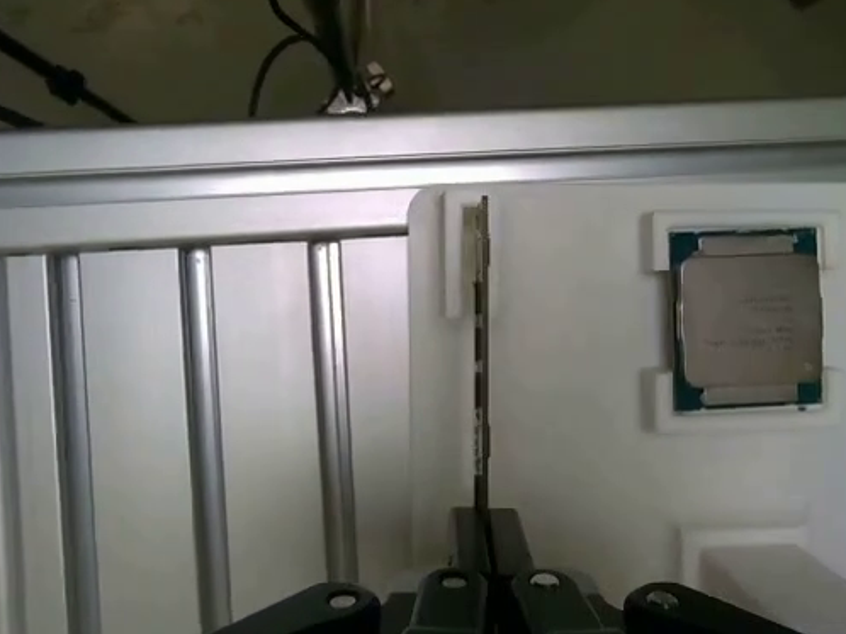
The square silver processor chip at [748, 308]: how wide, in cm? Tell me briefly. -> Close to 4.3 centimetres.
